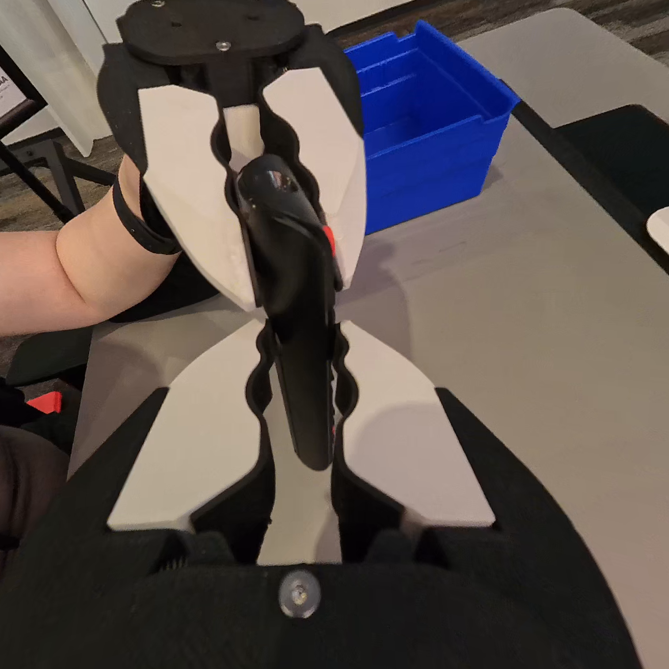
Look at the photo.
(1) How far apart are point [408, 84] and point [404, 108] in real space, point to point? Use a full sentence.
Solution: The actual distance between point [408, 84] and point [404, 108] is close to 29 mm.
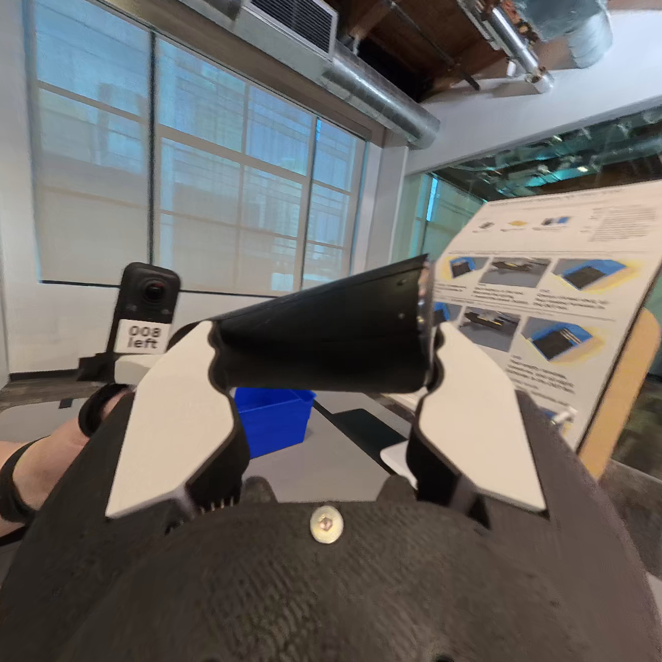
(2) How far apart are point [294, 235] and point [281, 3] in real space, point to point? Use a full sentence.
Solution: The actual distance between point [294, 235] and point [281, 3] is close to 1759 mm.
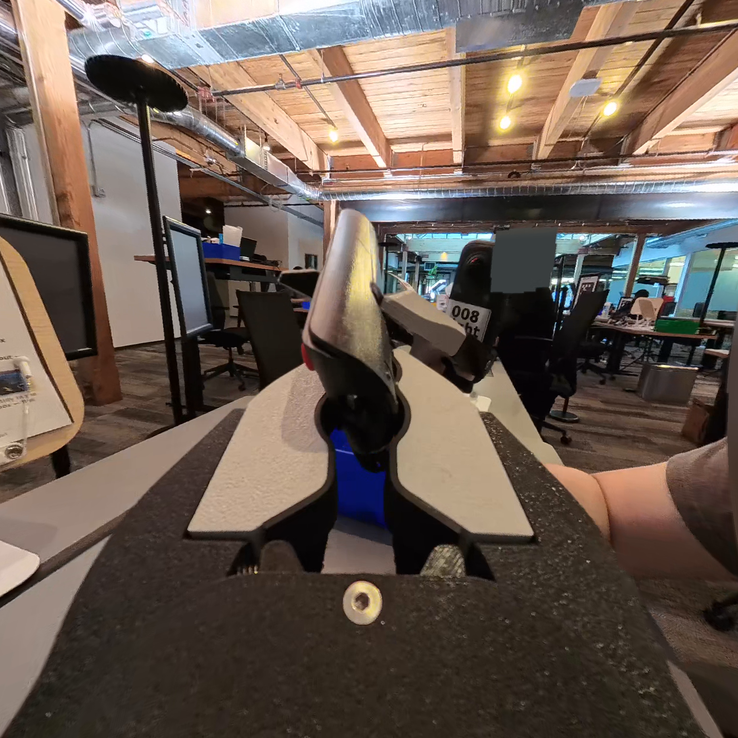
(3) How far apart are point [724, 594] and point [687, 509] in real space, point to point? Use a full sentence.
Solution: The actual distance between point [724, 594] and point [687, 509] is close to 1555 mm.
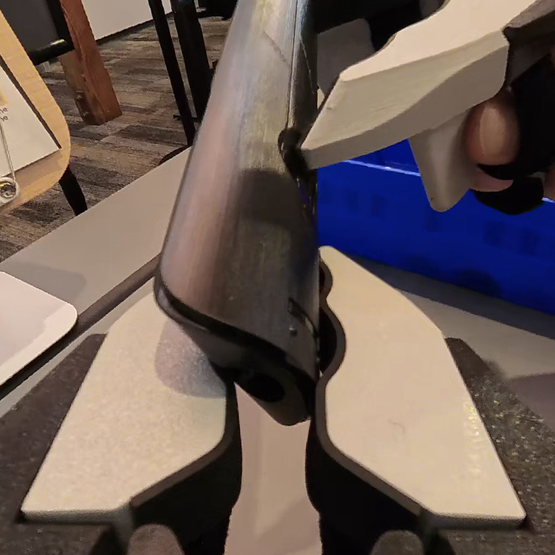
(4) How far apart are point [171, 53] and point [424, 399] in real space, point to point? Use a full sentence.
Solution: The actual distance between point [171, 53] and point [424, 399] is close to 2105 mm.
